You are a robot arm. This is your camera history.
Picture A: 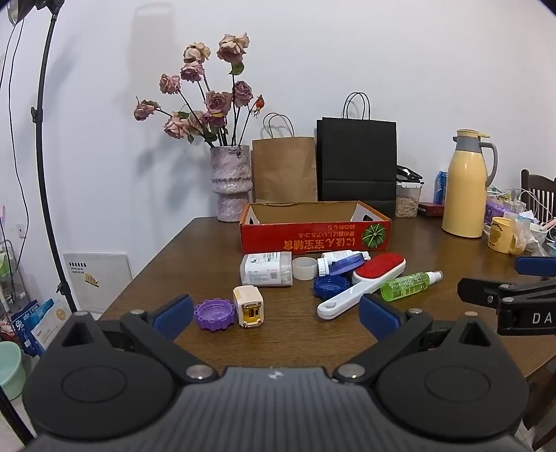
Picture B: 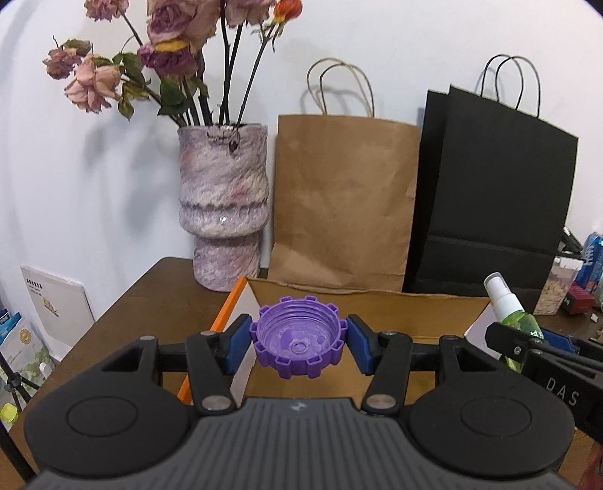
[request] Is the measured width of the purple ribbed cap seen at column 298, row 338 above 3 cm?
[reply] yes
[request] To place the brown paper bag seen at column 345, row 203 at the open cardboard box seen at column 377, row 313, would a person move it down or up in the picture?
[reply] down
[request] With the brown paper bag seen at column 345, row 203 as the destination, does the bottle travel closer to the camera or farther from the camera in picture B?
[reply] farther
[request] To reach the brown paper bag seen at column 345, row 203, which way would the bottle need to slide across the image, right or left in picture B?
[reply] left
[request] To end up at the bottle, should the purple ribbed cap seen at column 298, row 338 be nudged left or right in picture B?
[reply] right
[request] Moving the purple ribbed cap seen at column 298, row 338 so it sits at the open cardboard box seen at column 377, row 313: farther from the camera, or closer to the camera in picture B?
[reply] farther
